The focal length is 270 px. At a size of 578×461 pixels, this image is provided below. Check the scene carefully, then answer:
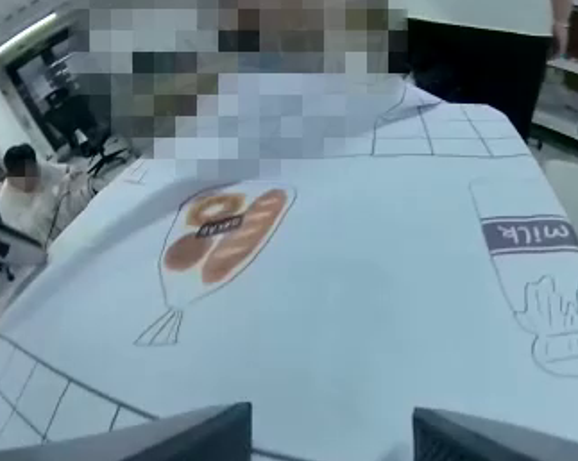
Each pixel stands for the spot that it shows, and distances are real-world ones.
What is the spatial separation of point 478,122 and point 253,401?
413 mm

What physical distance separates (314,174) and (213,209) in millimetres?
111

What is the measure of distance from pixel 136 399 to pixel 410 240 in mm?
218

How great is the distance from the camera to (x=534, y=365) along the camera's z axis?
0.304ft

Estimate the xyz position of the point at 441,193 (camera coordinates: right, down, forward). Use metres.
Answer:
(0.132, -0.036, 0.215)

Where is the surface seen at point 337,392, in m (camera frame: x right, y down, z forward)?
(0.023, 0.081, 0.118)

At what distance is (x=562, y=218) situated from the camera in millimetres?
157

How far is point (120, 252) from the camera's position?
0.281 metres

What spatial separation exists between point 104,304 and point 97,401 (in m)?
0.096

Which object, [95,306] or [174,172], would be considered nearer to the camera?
[95,306]

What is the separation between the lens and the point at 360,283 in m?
0.167

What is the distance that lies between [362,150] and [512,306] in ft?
0.761

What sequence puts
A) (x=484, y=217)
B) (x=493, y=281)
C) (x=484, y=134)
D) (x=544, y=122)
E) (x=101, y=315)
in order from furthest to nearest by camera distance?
(x=544, y=122) > (x=484, y=134) > (x=101, y=315) > (x=484, y=217) > (x=493, y=281)

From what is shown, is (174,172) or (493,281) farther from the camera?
(174,172)

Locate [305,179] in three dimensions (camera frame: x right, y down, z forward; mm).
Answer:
(16, -53, 282)

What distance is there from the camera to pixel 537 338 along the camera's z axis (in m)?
0.102

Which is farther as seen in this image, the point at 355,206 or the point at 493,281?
the point at 355,206

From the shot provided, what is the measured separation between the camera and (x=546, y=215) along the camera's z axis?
16.5 cm

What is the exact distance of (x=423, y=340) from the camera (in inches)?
4.93

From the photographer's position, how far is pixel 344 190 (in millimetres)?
251

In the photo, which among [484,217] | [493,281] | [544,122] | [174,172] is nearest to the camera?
[493,281]

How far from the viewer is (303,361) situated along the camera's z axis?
0.447 ft

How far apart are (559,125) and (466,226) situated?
223.2cm
